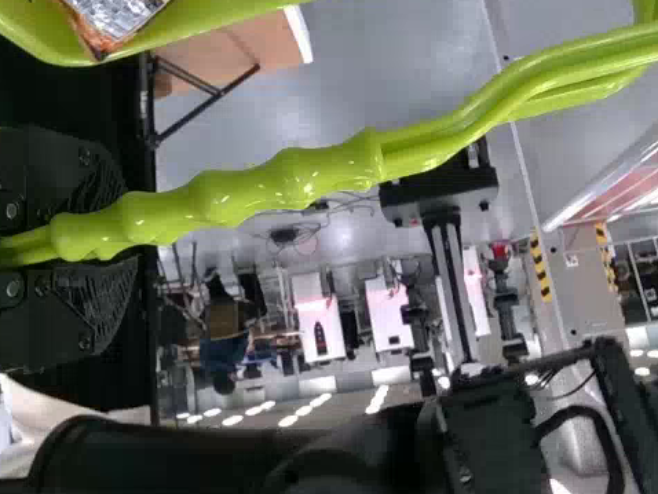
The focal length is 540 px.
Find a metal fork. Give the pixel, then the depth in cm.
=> Can't see any metal fork.
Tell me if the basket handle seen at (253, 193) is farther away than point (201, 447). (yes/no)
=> No.
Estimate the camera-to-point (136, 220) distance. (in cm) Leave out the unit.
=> 15.5
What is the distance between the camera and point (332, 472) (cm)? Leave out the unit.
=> 25.1
